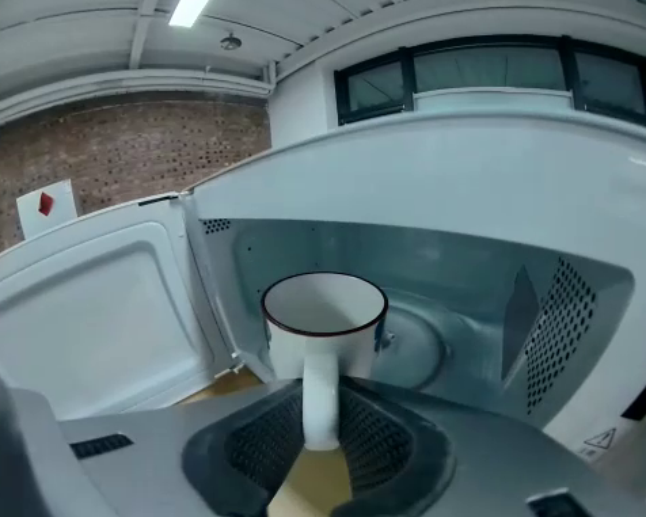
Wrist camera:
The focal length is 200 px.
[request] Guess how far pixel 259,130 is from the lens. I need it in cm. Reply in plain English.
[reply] Pixel 259,130 lies at roughly 292 centimeters from the camera.
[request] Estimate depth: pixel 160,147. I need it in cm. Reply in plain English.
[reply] From the lens, pixel 160,147 is about 197 centimeters away.
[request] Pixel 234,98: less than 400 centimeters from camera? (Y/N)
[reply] Y
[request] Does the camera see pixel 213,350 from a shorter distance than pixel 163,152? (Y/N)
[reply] Y
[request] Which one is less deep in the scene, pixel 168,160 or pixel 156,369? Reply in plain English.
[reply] In this photo, of pixel 168,160 and pixel 156,369, the one closer to the camera is pixel 156,369.
